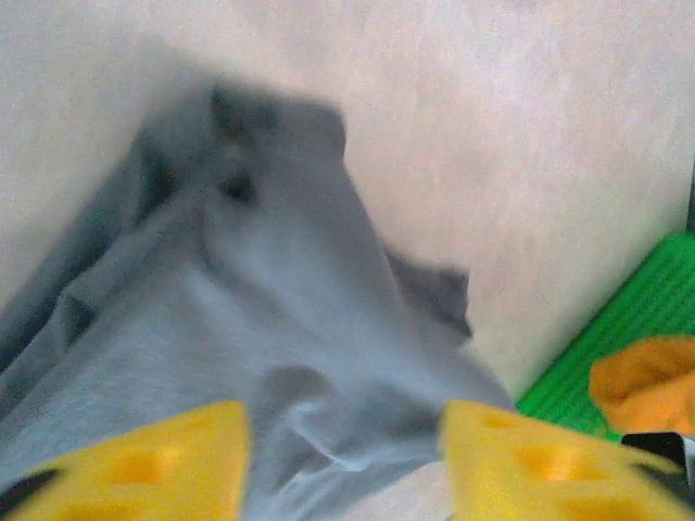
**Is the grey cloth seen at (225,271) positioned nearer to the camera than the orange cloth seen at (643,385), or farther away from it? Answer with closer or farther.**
closer

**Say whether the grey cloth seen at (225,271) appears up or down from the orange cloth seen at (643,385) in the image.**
up

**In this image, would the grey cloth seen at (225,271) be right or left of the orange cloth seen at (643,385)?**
left

